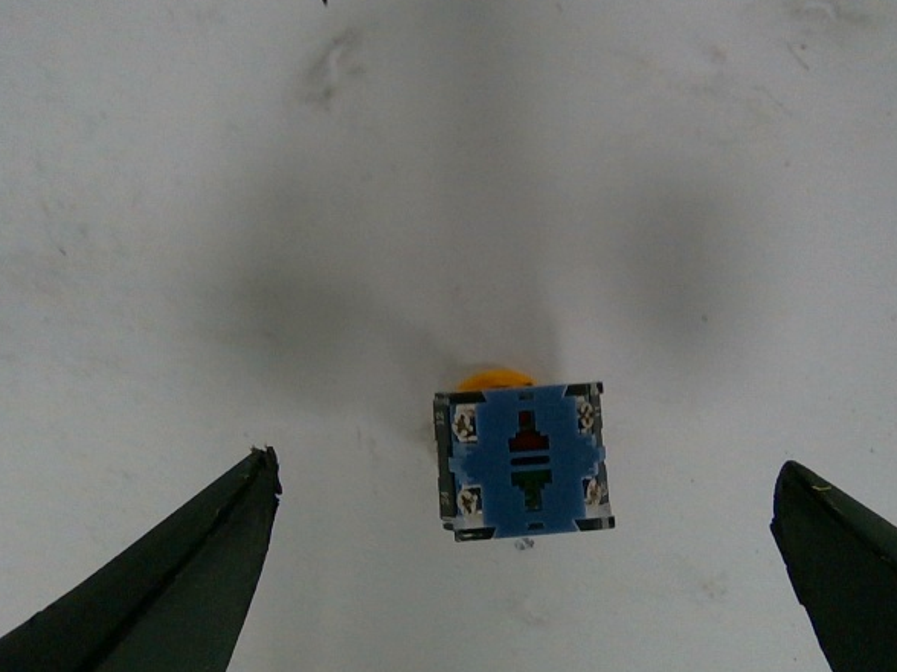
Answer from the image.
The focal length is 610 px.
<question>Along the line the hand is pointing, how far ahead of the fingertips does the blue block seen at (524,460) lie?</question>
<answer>around 1.7 cm</answer>
